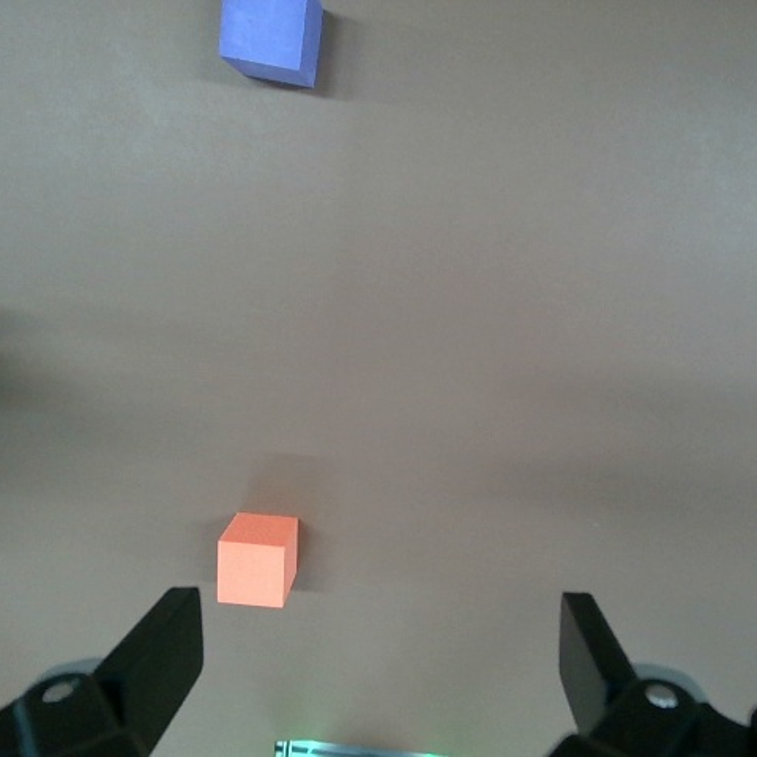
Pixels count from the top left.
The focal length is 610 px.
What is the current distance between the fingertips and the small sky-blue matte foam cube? 17 inches
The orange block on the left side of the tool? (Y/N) Y
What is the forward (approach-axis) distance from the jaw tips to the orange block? 14 inches
